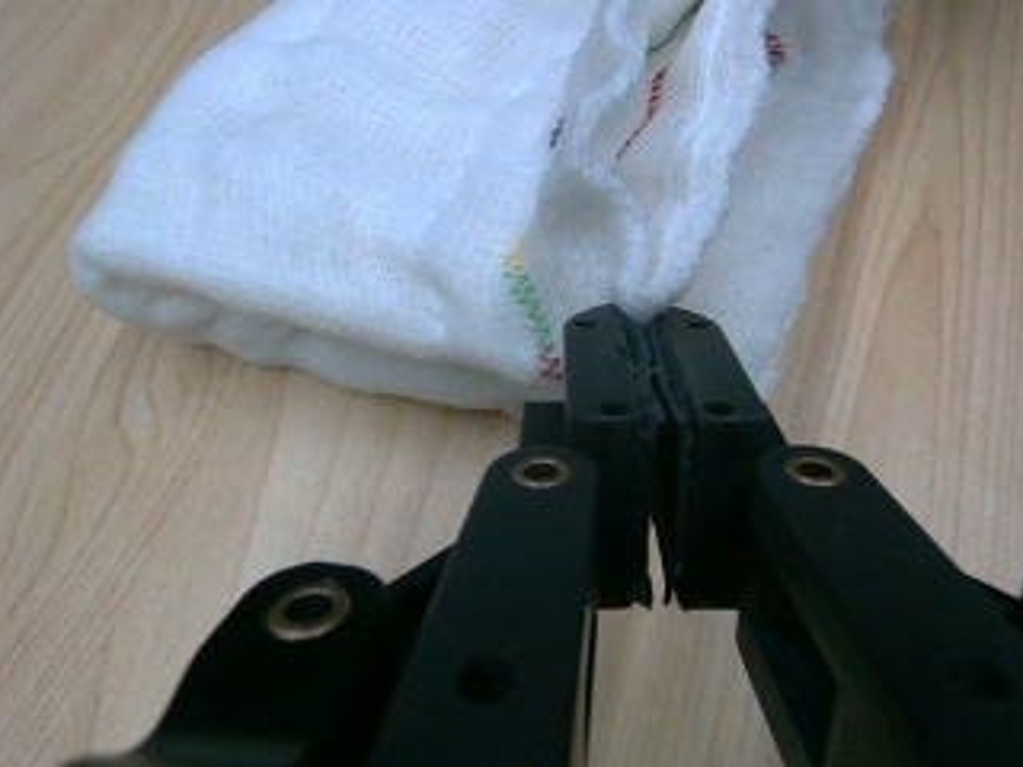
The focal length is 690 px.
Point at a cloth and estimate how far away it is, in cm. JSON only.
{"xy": [420, 174], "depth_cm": 13.1}
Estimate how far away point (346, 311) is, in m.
0.126
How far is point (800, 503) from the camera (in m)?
0.067
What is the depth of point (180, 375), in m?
0.156
